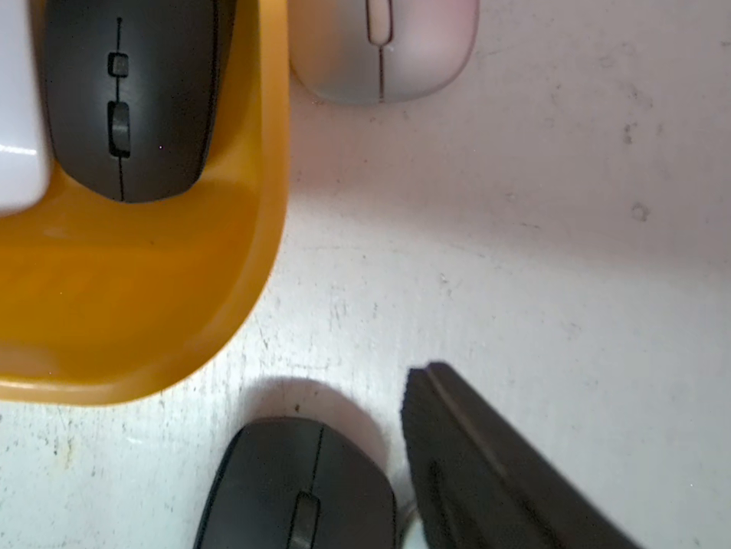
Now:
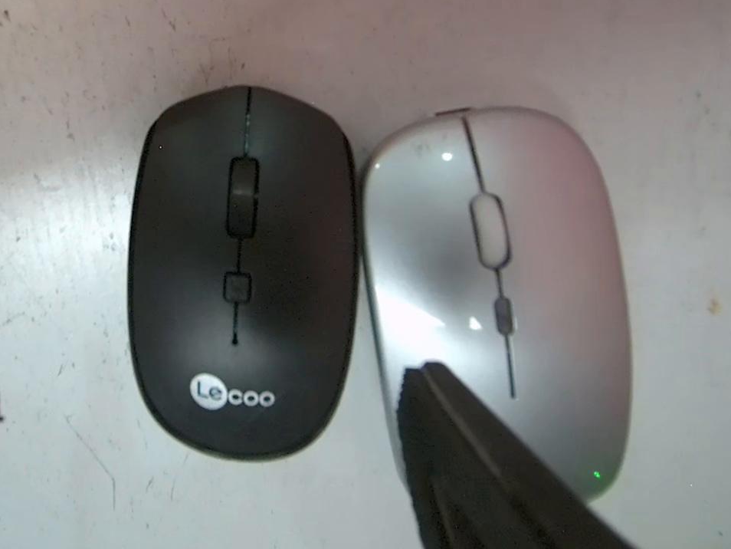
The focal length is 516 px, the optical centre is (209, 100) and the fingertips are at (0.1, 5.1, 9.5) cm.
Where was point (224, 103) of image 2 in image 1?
[299, 439]
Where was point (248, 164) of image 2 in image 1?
[311, 504]
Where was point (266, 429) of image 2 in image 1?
out of view
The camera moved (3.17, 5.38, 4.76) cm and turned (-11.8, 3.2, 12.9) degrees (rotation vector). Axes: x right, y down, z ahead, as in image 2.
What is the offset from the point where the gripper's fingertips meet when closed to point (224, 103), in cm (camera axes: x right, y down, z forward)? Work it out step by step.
Match in image 1: (299, 439)
Lens distortion: small, but non-square pixels can throw off triangulation
Depth by eye ≈ 12.8 cm
Right of the camera = (x - centre x) × depth / focal length = (224 - 209) × 12.8 / 516 = 0.4 cm
Down from the camera = (y - centre y) × depth / focal length = (103 - 100) × 12.8 / 516 = 0.1 cm
Offset = (right, down, depth) - fingertips = (0.4, 0.1, 12.8) - (0.1, 5.1, 9.5) = (0.3, -5.0, 3.3) cm
If I closed now, would that point be between the fingertips? no
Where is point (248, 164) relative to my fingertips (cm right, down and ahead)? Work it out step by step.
Match in image 1: (311, 504)
Lens distortion: small, but non-square pixels can throw off triangulation
Depth by eye ≈ 12.5 cm
Right of the camera ≈ 1.0 cm
Down from the camera ≈ 1.4 cm
Offset = (right, down, depth) - fingertips = (1.0, 1.4, 12.5) - (0.1, 5.1, 9.5) = (0.9, -3.7, 3.0) cm
If I closed now, would that point be between the fingertips? no
